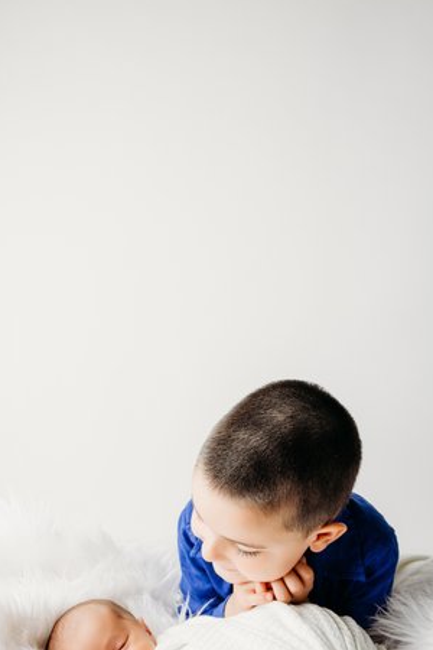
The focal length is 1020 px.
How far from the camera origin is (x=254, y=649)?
44.4 inches

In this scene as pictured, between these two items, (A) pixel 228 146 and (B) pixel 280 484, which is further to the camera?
(A) pixel 228 146

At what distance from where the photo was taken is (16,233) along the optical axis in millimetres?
2308

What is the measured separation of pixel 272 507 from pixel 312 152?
1219mm

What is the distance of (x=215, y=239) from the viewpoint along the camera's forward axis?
2.22 meters

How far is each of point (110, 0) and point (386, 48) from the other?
602mm

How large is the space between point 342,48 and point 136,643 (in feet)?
4.52

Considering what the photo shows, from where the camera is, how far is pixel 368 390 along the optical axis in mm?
2160

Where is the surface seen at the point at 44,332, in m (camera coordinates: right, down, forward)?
(-0.39, 0.02, 2.32)

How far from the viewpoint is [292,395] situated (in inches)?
45.7

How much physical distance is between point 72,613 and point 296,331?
1.02 meters

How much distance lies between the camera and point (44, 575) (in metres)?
1.41

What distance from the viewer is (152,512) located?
7.50 feet

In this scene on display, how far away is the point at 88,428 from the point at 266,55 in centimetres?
91

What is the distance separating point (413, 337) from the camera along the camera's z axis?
214 cm

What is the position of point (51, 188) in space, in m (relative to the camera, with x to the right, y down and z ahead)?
(-0.37, -0.30, 2.29)

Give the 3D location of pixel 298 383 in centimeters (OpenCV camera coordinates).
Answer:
(10, 7, 120)

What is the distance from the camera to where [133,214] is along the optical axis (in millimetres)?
2256

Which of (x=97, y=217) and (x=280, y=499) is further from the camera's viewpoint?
(x=97, y=217)

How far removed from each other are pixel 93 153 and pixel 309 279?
1.82 ft

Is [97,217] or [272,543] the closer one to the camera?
[272,543]
